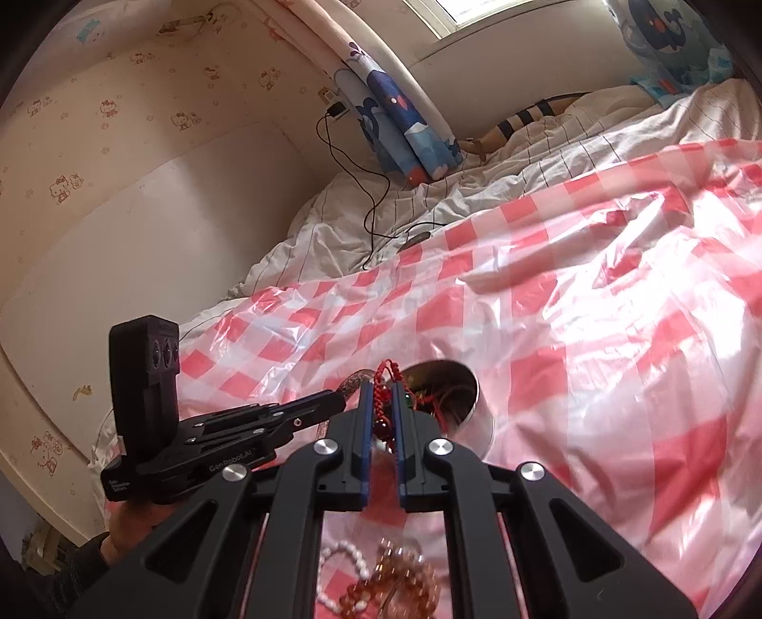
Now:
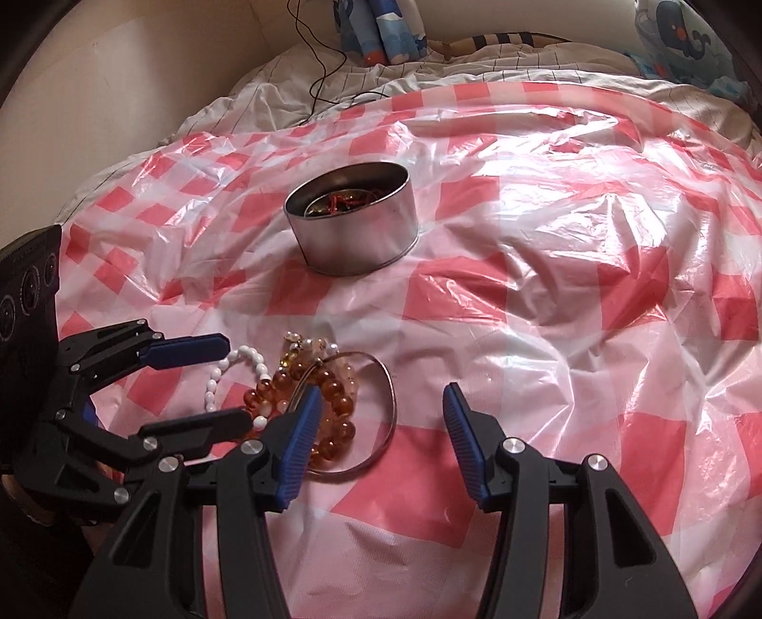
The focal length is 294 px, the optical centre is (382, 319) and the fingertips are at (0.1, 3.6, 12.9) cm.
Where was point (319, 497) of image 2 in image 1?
out of view
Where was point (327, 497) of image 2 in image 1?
out of view
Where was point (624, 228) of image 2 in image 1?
[685, 401]
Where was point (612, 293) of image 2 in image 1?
[666, 489]
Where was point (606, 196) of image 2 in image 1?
[670, 355]
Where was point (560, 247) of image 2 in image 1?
[621, 451]
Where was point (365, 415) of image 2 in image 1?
[444, 608]
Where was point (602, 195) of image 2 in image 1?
[666, 353]
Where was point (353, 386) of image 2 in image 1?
[436, 590]
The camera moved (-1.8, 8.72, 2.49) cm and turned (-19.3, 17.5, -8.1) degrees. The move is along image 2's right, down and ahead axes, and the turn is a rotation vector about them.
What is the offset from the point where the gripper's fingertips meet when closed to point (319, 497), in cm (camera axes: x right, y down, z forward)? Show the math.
In image 1: out of view, so can't triangulate
Estimated depth ≈ 11.4 cm
Right of the camera ≈ -2.9 cm
Down from the camera ≈ 8.1 cm
From the fingertips = (right, down, depth) − fingertips = (-2.9, 8.1, 11.4) − (0.1, 3.6, 12.9) = (-3.0, 4.5, -1.5) cm
Would closing now pinch that exact spot? no
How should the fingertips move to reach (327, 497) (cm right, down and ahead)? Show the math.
In image 1: out of view, so can't triangulate
Estimated depth ≈ 11.3 cm
Right of the camera ≈ -2.5 cm
Down from the camera ≈ 8.0 cm
From the fingertips = (right, down, depth) − fingertips = (-2.5, 8.0, 11.3) − (0.1, 3.6, 12.9) = (-2.6, 4.4, -1.6) cm
Would closing now pinch that exact spot? no
